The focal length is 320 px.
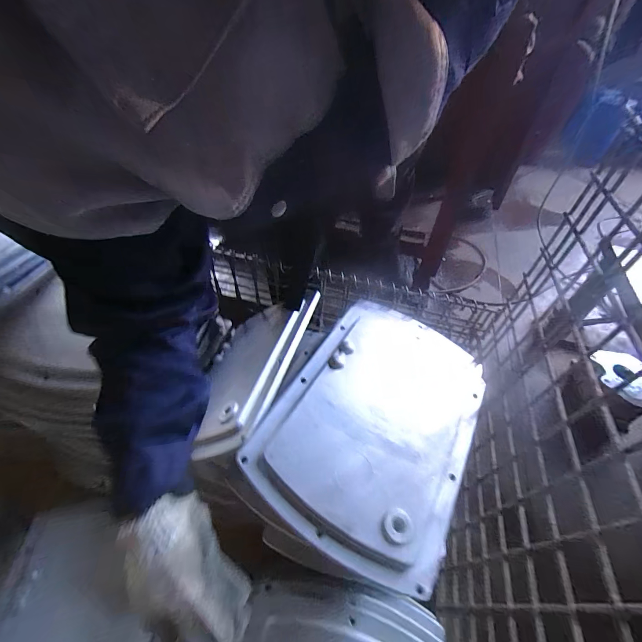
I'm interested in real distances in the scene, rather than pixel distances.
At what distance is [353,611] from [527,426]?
342mm

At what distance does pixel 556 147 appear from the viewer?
1.65 m

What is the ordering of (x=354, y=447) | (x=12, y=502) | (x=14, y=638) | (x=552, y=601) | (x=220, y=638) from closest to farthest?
(x=220, y=638) → (x=552, y=601) → (x=354, y=447) → (x=14, y=638) → (x=12, y=502)

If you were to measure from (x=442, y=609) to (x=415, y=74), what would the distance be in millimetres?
681

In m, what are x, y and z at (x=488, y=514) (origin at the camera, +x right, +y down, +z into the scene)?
(0.237, 0.273, 0.452)

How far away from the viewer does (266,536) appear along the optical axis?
499 millimetres

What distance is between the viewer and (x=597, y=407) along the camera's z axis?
11.93 inches

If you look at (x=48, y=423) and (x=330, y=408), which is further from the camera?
(x=48, y=423)

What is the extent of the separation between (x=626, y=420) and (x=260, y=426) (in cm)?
38.7

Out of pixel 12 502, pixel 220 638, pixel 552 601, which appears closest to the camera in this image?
pixel 220 638

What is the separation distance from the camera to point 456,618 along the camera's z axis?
46.7cm

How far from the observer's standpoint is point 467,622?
44.2cm

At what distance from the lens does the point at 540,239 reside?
5.386ft

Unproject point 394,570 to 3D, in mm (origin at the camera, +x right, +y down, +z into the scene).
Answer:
(82, 280, 359)

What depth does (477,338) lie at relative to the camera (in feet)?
2.17

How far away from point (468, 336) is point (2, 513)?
1.01 metres

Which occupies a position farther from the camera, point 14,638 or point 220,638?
point 14,638

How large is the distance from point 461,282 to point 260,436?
135.6cm

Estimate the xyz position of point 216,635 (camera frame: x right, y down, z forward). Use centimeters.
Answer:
(-8.0, 24.1, 24.5)

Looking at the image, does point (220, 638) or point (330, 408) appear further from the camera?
point (330, 408)

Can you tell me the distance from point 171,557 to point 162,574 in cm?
1.1

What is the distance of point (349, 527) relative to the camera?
377mm

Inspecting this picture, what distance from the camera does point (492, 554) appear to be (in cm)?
41.9
